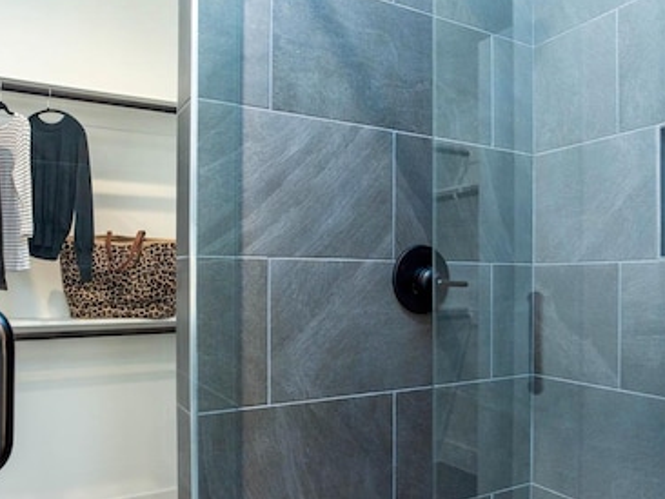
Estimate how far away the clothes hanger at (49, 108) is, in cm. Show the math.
Endpoints: (50, 87), (50, 123)
Real size ≈ 10.9 cm
Size in pixels = 123 - 87 = 36 px
Focal length ≈ 510 px
Distance from the camera = focal length · real size / size in pixels = 510 · 10.9 / 36 = 154.4 cm
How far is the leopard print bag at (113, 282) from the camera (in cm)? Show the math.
Endpoints: (60, 274), (176, 274)
Real size ≈ 38.3 cm
Size in pixels = 176 - 60 = 116 px
Distance from the camera = focal length · real size / size in pixels = 510 · 38.3 / 116 = 168.4 cm
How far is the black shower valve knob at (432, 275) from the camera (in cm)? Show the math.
Endpoints: (399, 257), (442, 302)
Real size ≈ 14.3 cm
Size in pixels = √((442 - 399)² + (302 - 257)²) = 62 px
Distance from the camera = focal length · real size / size in pixels = 510 · 14.3 / 62 = 117.6 cm
